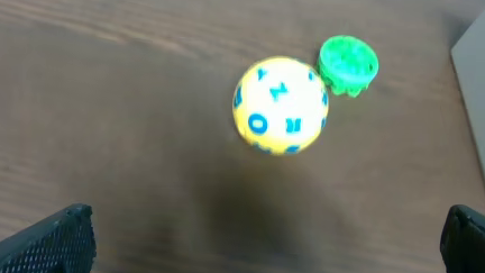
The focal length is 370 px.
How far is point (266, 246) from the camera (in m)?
0.225
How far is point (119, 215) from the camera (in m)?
0.220
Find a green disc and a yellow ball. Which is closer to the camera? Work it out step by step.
Green disc: at (348, 63), depth ≈ 30.9 cm
Yellow ball: at (278, 106), depth ≈ 22.2 cm
Compare the depths: 22.2 < 30.9
Closer to the camera: yellow ball
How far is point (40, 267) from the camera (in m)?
0.076
